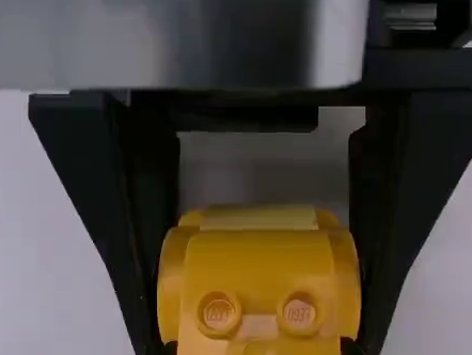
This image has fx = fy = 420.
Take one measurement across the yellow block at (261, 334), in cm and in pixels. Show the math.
Physical size ≈ 4.3 cm
Endpoints: (161, 334), (356, 334)
Size in pixels = 356 − 161 = 195 px
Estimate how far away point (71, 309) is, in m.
0.138
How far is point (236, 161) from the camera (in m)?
0.160
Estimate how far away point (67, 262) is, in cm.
14.4
